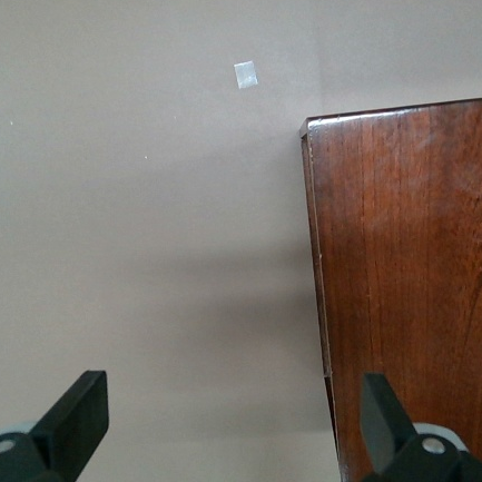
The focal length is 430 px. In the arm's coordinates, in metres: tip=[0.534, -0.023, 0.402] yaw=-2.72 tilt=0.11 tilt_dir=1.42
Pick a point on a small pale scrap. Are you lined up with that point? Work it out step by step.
Small pale scrap: pixel (245, 72)
Where the gripper would land: (273, 211)
Error right in the image ≈ -0.033 m
Error up in the image ≈ 0.175 m
Image right, in the arm's axes = (cos(yaw), sin(yaw)) = (cos(-2.72), sin(-2.72)) = (-0.912, -0.409)
Image up, in the arm's axes = (-sin(yaw), cos(yaw)) = (0.409, -0.912)
Move = error right × image right + error up × image up = -0.033 × (-0.912, -0.409) + 0.175 × (0.409, -0.912) = (0.102, -0.146) m
Target = tip + move = (0.534, -0.023) + (0.102, -0.146) = (0.636, -0.169) m
Distance to move = √(0.102² + (-0.146)²) = 0.178 m
Lined up (within 0.02 m)? 0.178 ≥ 0.02, so no
